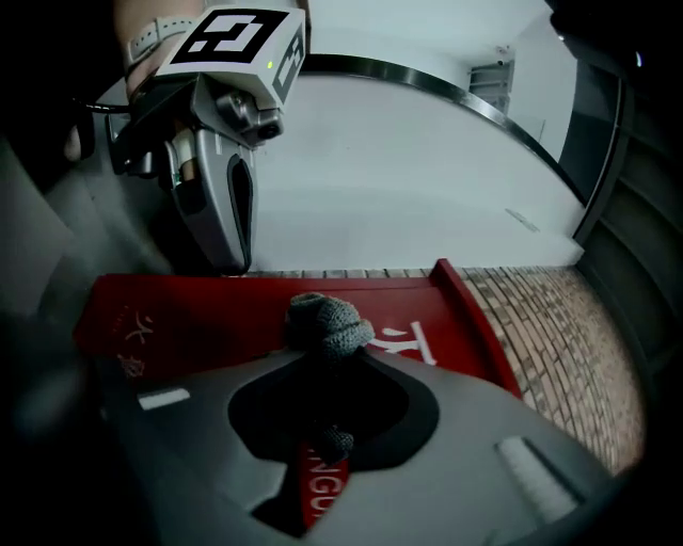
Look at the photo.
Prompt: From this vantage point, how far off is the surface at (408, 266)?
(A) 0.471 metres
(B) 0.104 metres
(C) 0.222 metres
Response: A

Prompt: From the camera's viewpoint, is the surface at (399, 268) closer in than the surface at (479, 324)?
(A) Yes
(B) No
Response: B

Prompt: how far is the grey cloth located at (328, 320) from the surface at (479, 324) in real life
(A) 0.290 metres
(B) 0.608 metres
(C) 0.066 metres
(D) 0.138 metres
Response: D

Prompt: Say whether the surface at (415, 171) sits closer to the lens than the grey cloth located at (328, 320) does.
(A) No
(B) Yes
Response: A

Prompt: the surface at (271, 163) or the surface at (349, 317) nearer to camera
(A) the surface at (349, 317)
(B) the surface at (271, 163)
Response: A

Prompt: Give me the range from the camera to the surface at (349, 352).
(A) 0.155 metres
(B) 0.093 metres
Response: B

